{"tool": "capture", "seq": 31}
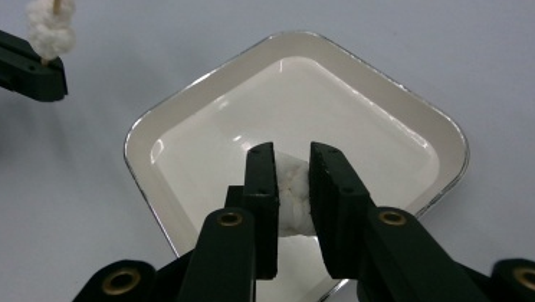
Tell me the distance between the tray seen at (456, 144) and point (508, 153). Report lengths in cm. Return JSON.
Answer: {"value_cm": 3.5}
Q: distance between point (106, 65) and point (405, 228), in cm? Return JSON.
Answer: {"value_cm": 27.6}
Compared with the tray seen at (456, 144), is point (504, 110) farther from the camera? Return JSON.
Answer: {"value": true}
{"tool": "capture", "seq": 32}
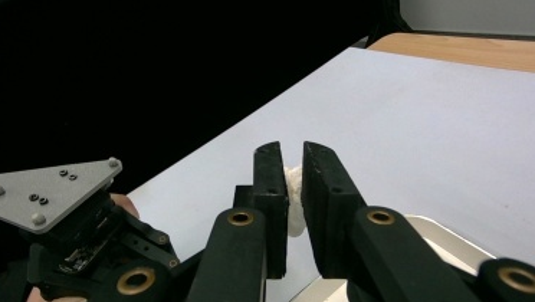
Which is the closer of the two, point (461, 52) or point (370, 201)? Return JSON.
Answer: {"value": "point (370, 201)"}
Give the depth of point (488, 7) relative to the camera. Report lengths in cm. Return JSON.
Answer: {"value_cm": 106.8}
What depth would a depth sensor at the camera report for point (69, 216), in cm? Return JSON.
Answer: {"value_cm": 16.5}
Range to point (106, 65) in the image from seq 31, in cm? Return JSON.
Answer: {"value_cm": 26.7}
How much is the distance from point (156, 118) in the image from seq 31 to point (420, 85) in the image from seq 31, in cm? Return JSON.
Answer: {"value_cm": 17.0}
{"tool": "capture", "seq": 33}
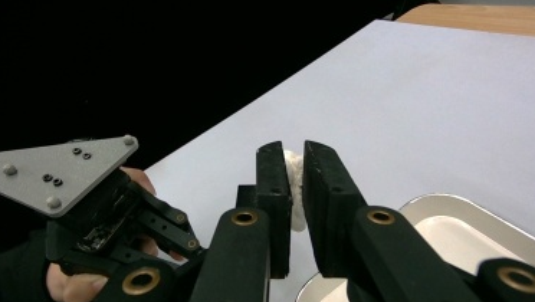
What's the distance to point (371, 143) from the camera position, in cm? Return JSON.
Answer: {"value_cm": 33.1}
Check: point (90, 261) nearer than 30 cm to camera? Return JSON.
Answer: {"value": true}
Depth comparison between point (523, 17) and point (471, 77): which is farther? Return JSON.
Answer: {"value": "point (523, 17)"}
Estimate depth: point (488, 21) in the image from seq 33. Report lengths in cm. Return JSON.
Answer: {"value_cm": 42.0}
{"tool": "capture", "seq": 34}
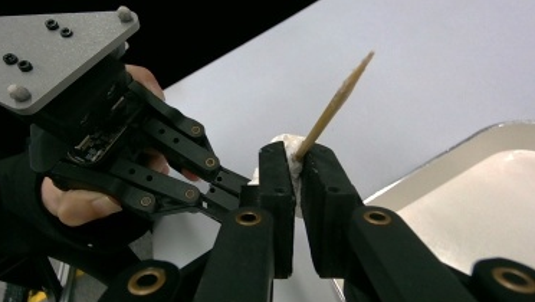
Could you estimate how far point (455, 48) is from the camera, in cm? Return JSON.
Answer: {"value_cm": 27.5}
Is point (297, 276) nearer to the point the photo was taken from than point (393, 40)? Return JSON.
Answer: {"value": true}
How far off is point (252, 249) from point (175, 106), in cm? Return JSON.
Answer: {"value_cm": 38.8}
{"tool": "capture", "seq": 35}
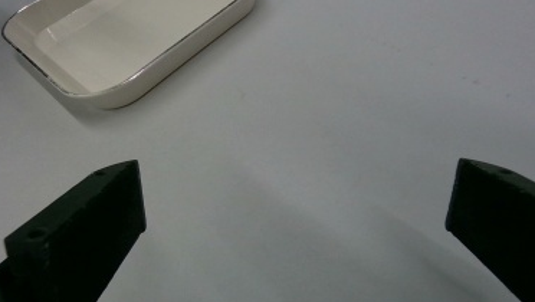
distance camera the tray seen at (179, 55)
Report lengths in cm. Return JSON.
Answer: {"value_cm": 18.1}
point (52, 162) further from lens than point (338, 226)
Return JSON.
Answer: {"value": true}
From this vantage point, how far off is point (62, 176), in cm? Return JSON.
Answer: {"value_cm": 15.7}
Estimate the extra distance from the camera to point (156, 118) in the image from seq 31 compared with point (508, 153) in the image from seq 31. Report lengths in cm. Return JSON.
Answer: {"value_cm": 3.7}
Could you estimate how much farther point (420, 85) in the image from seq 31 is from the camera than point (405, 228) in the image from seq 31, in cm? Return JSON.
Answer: {"value_cm": 13.2}
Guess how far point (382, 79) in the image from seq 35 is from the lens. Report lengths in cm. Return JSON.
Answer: {"value_cm": 16.2}
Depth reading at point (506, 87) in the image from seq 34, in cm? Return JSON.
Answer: {"value_cm": 22.6}
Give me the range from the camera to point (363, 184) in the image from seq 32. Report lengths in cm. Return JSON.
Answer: {"value_cm": 31.7}
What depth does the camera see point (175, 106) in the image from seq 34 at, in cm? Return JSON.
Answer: {"value_cm": 42.3}
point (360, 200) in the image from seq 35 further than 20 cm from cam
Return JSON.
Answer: {"value": false}
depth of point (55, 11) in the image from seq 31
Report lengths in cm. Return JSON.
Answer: {"value_cm": 13.1}
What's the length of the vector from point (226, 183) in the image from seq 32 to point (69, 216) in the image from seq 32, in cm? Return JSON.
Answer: {"value_cm": 25.5}
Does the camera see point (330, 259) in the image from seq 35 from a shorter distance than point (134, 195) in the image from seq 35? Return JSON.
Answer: {"value": false}
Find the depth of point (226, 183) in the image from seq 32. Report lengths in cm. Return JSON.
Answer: {"value_cm": 41.5}
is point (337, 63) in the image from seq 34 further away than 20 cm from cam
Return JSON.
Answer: {"value": true}
